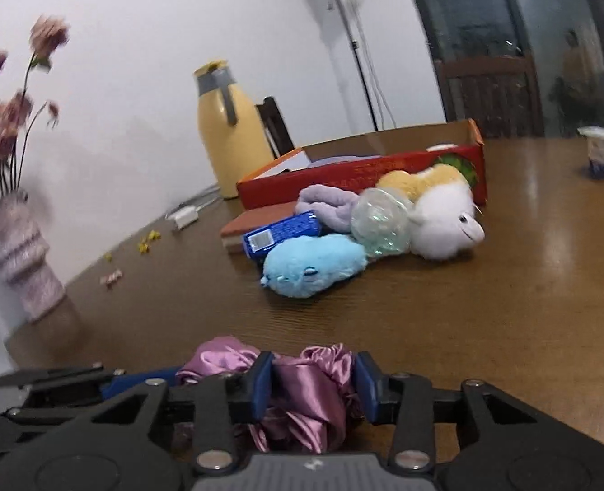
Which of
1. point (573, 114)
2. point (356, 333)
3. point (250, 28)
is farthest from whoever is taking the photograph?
point (573, 114)

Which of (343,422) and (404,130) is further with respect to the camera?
(404,130)

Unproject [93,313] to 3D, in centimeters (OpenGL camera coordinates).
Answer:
(-31.1, -9.1, -42.2)

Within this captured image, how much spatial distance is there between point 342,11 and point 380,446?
205.3cm

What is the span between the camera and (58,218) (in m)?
0.639

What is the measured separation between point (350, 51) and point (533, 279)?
6.729 feet

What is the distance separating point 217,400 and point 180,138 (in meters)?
1.037

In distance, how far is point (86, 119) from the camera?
2.279 ft

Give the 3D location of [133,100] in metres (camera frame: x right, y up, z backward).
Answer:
(-0.484, 0.430, -0.816)

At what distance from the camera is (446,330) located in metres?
0.196

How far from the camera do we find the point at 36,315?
495 millimetres

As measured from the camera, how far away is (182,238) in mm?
595

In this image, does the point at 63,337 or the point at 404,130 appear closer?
the point at 63,337

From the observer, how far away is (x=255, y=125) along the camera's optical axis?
0.711 metres

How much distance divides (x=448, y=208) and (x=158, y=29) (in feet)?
3.586

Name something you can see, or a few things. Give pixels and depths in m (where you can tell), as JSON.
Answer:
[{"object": "clear glittery ball", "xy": [382, 223]}, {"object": "open red cardboard box", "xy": [359, 178], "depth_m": 0.387}, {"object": "grey handle", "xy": [230, 108], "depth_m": 0.642}, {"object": "light blue plush toy", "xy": [314, 264], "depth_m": 0.264}, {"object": "blue carton", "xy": [280, 234], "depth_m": 0.327}, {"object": "lilac fluffy cloth", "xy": [330, 205], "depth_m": 0.351}]

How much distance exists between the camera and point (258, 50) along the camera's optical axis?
1.320 meters

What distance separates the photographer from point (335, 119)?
1935mm
